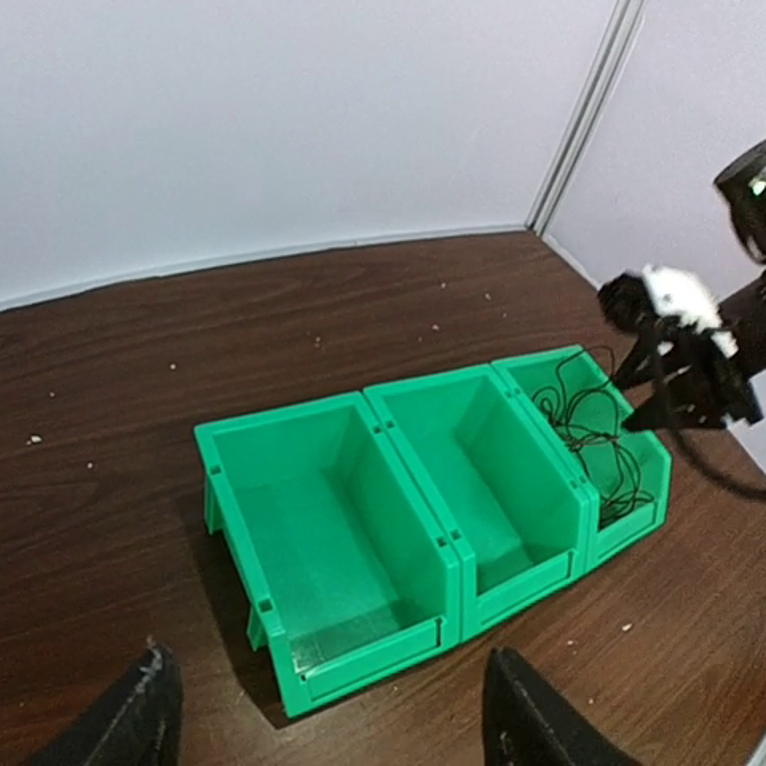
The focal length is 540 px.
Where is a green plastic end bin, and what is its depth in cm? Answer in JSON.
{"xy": [347, 562], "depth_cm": 37.2}
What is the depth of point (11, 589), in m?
0.308
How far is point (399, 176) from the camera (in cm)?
64.2
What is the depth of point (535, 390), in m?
0.462
